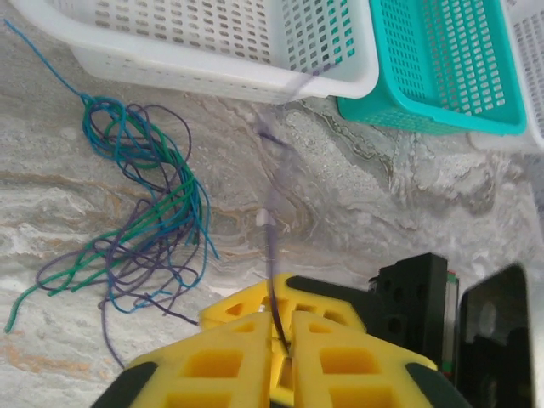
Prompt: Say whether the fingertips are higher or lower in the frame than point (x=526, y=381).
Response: higher

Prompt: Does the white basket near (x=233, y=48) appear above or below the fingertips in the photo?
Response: above

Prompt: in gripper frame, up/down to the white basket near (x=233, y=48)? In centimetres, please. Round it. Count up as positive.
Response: +7

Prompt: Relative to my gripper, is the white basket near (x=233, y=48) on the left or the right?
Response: left

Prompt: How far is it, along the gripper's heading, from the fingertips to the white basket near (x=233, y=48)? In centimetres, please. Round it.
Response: 30

